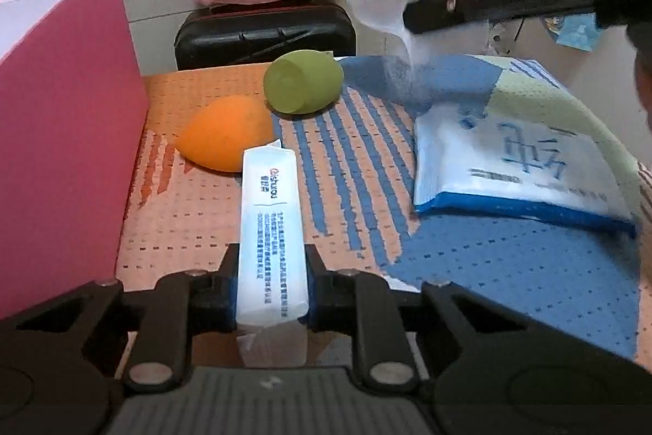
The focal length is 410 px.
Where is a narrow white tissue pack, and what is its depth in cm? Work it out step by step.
Pixel: (271, 215)
Edges: (239, 255), (304, 255)
Span in pixels = 304 - 239 = 65 px
Real span ≈ 2.0 cm
Depth = focal length · real span / span in pixels = 410 · 2.0 / 65 = 12.6 cm
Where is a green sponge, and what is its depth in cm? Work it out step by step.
Pixel: (304, 81)
Edges: (262, 86), (343, 80)
Span in pixels = √((343 - 262)² + (86 - 80)²) = 81 px
Real span ≈ 5.1 cm
Depth = focal length · real span / span in pixels = 410 · 5.1 / 81 = 25.8 cm
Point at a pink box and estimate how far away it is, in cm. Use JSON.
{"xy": [5, 159], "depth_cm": 9.3}
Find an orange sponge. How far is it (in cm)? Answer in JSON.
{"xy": [225, 140], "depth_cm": 20.0}
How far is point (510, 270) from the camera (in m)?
0.15
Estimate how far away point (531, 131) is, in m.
0.19
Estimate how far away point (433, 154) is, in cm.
18.5
